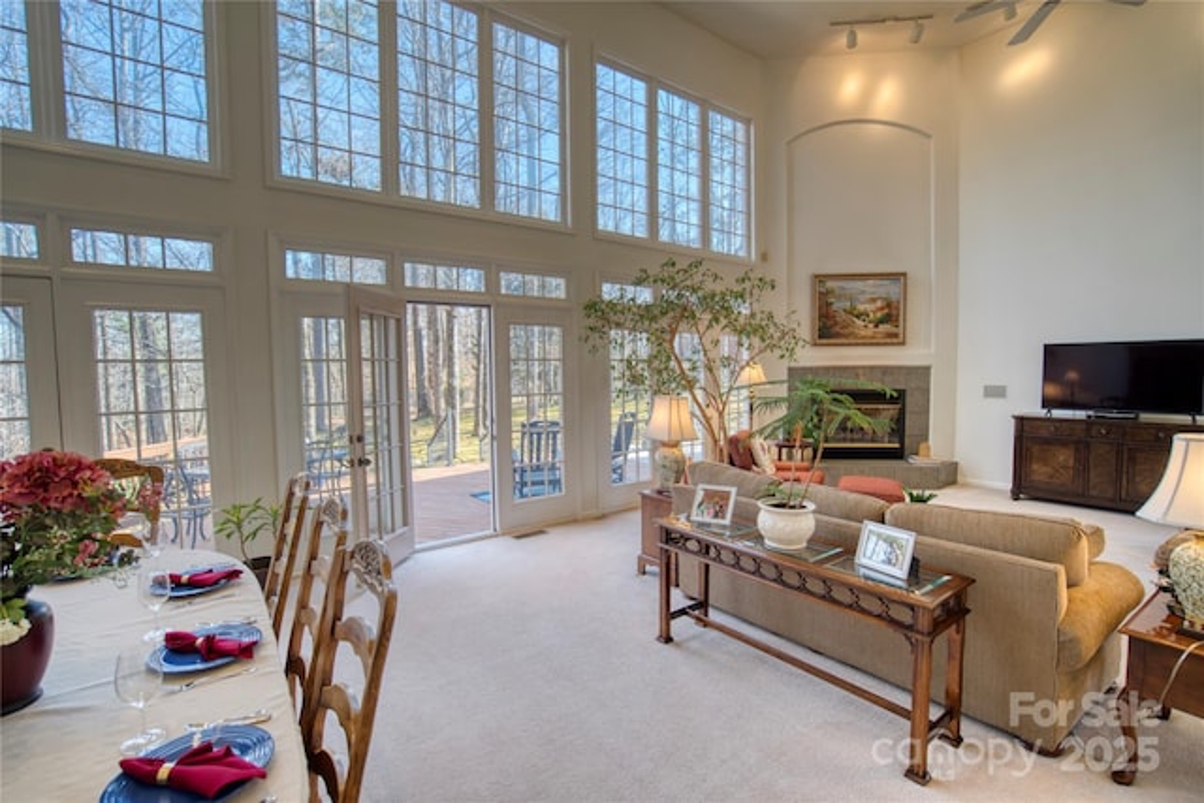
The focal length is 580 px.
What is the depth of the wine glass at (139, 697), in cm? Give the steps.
Edge pixels: (138, 644), (139, 753)
Physical size ~ 20.9 cm
Size in pixels = sqrt((139 - 138)**2 + (753 - 644)**2) = 109 px
Depth = focal length * physical size / size in pixels = 580 * 20.9 / 109 = 111.2 cm
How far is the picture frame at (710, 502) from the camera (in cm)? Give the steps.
Edge pixels: (691, 505), (735, 505)
Physical size ~ 22.4 cm
Size in pixels = 735 - 691 = 44 px
Depth = focal length * physical size / size in pixels = 580 * 22.4 / 44 = 295.3 cm
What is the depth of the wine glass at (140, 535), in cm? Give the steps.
Edge pixels: (113, 534), (161, 534)
Physical size ~ 17.0 cm
Size in pixels = 161 - 113 = 48 px
Depth = focal length * physical size / size in pixels = 580 * 17.0 / 48 = 205.4 cm
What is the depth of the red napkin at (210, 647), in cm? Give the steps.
Edge pixels: (163, 641), (254, 651)
Physical size ~ 23.9 cm
Size in pixels = sqrt((254 - 163)**2 + (651 - 641)**2) = 92 px
Depth = focal length * physical size / size in pixels = 580 * 23.9 / 92 = 150.7 cm
